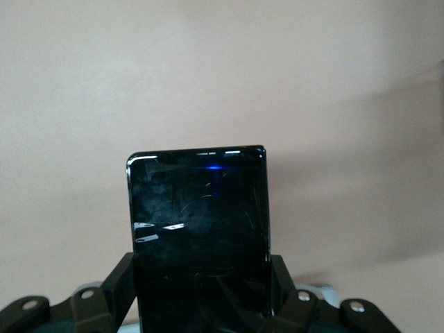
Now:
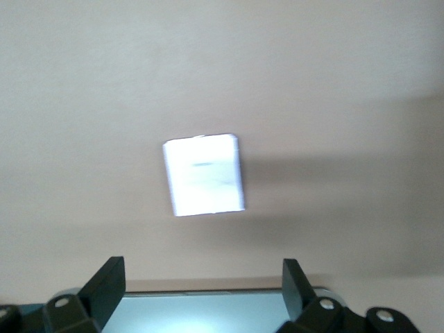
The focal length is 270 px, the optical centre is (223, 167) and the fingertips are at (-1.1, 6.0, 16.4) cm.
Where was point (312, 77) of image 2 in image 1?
[281, 88]
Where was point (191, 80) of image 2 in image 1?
[169, 106]
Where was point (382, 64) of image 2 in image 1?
[342, 68]
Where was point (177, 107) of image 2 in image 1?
[158, 132]
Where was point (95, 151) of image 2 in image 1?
[84, 186]
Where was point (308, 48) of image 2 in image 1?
[272, 63]
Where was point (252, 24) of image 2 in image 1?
[216, 48]
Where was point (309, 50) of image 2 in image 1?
[273, 64]
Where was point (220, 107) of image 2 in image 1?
[201, 126]
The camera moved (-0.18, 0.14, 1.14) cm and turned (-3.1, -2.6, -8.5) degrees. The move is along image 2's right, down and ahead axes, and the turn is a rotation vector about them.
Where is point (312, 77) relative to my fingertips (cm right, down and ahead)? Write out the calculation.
In image 1: (281, 88)
Lens distortion: small
With the camera's turn undone = (281, 88) rotated by (3.1, 2.6, 8.5) degrees = (308, 82)
Shift in y = 82 - 77 = 5 px, too small to triangulate
Depth by eye ≈ 28.2 cm
Right of the camera = (x - centre x) * depth / focal length = (312 - 223) * 28.2 / 270 = 9.3 cm
Down from the camera = (y - centre y) * depth / focal length = (77 - 167) * 28.2 / 270 = -9.4 cm
From the fingertips = (right, down, depth) - fingertips = (9.3, -9.4, 28.2) - (-1.1, 6.0, 16.4) = (10.4, -15.4, 11.8) cm
Is that point where the fingertips would close? no
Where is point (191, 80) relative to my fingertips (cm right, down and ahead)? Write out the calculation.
In image 1: (169, 106)
Lens distortion: small
With the camera's turn undone = (169, 106) rotated by (3.1, 2.6, 8.5) degrees = (192, 84)
Shift in y = 84 - 80 = 4 px, too small to triangulate
Depth by eye ≈ 28.4 cm
Right of the camera = (x - centre x) * depth / focal length = (191 - 223) * 28.4 / 270 = -3.4 cm
Down from the camera = (y - centre y) * depth / focal length = (80 - 167) * 28.4 / 270 = -9.2 cm
From the fingertips = (right, down, depth) - fingertips = (-3.4, -9.2, 28.4) - (-1.1, 6.0, 16.4) = (-2.3, -15.2, 12.0) cm
Is that point where the fingertips would close? no
